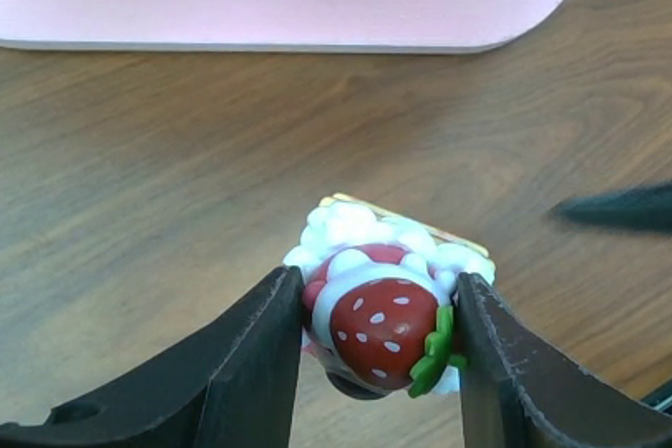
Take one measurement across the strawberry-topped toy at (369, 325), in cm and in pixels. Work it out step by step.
Real size: about 4.3 cm
Endpoints: (346, 391), (408, 220)
Size in the image = sqrt((408 - 346)^2 + (391 - 220)^2) = 182 px
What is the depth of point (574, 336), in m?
0.40
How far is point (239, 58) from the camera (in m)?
0.36
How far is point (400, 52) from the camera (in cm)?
37.2
